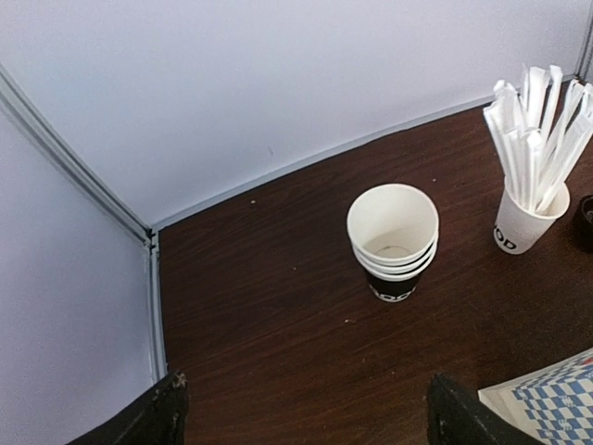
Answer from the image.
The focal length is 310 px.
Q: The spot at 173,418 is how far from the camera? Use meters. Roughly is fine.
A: About 0.08 meters.
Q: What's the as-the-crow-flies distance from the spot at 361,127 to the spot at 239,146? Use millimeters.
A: 232 millimeters
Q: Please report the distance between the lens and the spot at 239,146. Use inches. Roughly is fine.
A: About 21 inches.
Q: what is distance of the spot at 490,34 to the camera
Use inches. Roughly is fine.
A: Maybe 18 inches.
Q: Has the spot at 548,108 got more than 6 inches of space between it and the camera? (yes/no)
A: yes
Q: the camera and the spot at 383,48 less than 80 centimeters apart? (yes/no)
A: yes
